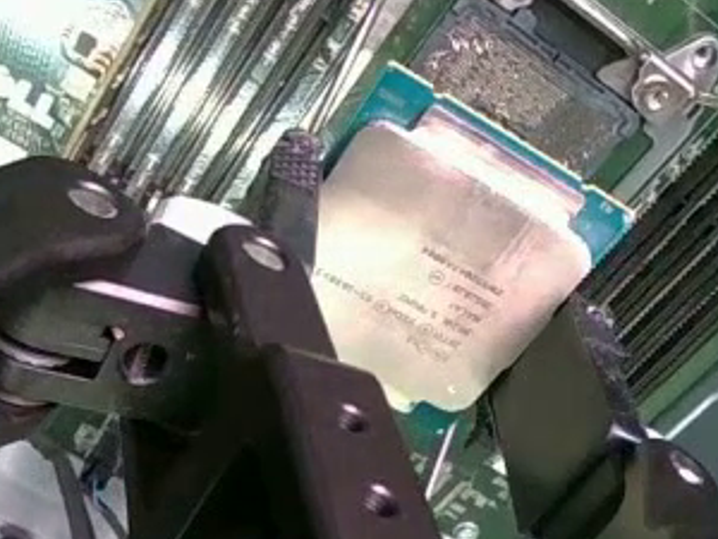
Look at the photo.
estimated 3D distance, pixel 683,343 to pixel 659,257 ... 28 millimetres
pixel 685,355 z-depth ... 252 millimetres
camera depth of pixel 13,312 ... 93 millimetres
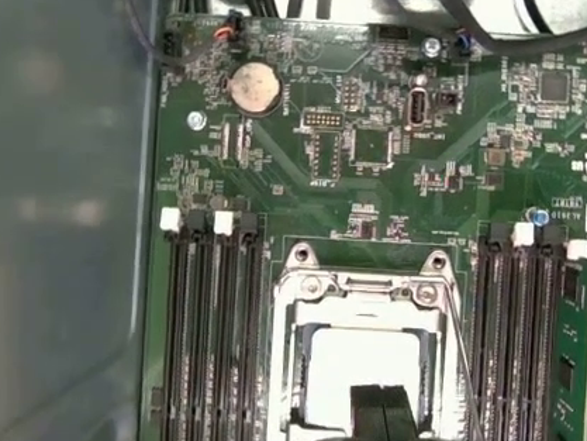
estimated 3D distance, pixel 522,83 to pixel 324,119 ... 83 millimetres
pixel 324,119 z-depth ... 227 millimetres
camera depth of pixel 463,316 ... 224 millimetres
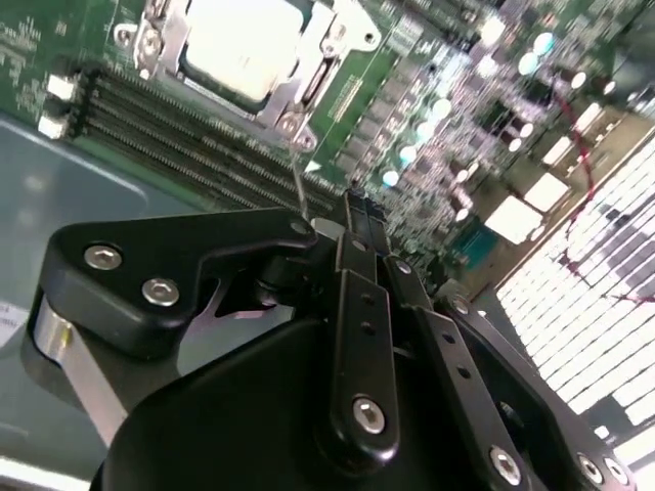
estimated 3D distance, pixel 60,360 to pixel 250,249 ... 43 millimetres
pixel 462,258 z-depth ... 234 millimetres
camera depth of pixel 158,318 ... 66 millimetres
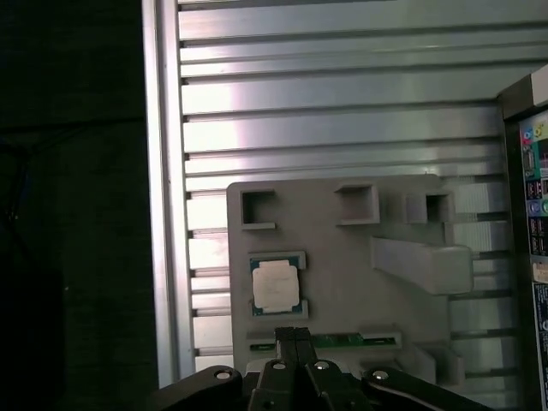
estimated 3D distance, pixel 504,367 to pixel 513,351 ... 19 millimetres
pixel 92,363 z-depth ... 1145 millimetres
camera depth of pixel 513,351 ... 341 millimetres
